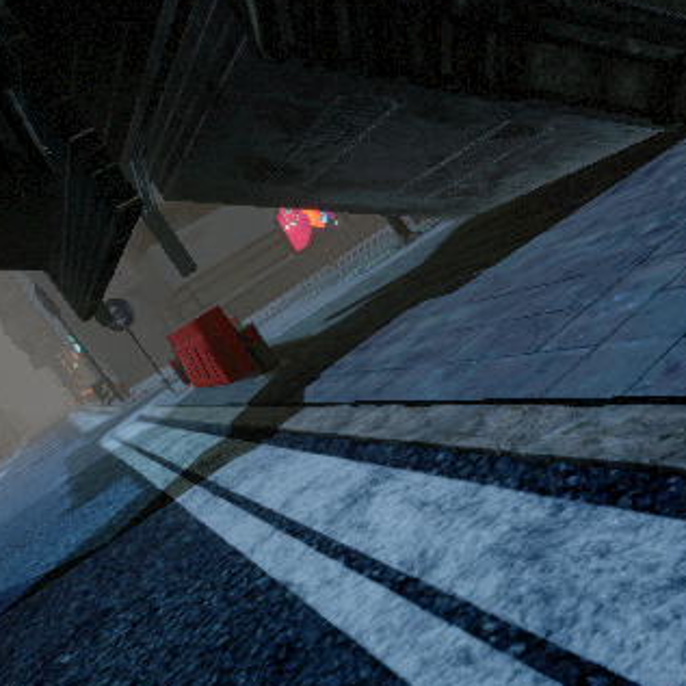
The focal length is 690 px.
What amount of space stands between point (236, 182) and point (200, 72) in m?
2.33

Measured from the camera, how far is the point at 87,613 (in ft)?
12.1

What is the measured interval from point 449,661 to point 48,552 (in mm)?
5229

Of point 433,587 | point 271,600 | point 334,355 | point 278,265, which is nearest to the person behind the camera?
point 433,587

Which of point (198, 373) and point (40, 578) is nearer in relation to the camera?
point (40, 578)

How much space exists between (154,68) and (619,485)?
5.73 m

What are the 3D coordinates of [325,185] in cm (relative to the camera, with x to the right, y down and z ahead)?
(-17, -186, 848)

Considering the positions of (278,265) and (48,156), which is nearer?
(48,156)

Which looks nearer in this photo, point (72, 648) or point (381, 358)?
point (72, 648)

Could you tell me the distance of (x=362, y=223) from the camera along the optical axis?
26.0 metres

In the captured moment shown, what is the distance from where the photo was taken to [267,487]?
3.83 meters

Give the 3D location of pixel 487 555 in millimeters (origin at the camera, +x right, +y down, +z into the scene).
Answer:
(413, 602, 1886)

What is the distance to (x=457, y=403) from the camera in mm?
3127

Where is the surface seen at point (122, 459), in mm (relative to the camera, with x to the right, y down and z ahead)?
(-2690, 1480, 8788)

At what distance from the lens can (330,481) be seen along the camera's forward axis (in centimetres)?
331

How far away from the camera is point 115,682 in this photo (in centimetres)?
264

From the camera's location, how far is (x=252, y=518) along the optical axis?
349cm

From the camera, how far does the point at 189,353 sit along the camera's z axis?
10.3 m

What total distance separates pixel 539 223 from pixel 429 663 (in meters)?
5.19

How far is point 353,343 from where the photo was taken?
624cm

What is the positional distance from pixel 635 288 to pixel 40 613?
3.86 m

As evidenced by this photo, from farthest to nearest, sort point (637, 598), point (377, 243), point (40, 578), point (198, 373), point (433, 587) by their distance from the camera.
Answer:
point (377, 243) → point (198, 373) → point (40, 578) → point (433, 587) → point (637, 598)

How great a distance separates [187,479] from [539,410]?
348 centimetres
